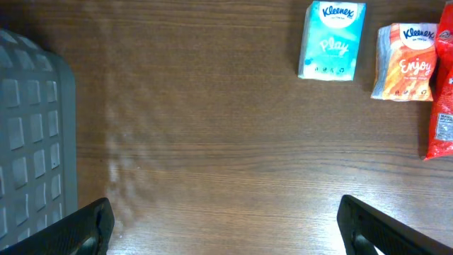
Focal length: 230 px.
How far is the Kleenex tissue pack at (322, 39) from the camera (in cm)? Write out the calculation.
Real span ~ 5.5 cm
Edge pixels: (303, 37), (358, 44)
Apparent span = sqrt((358 - 303)**2 + (44 - 37)**2) = 55 px
Distance from the camera = focal length * real span / apparent span = 230 * 5.5 / 55 = 23.0 cm
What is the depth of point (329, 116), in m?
0.27
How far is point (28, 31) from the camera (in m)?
0.28
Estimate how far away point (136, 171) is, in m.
0.30
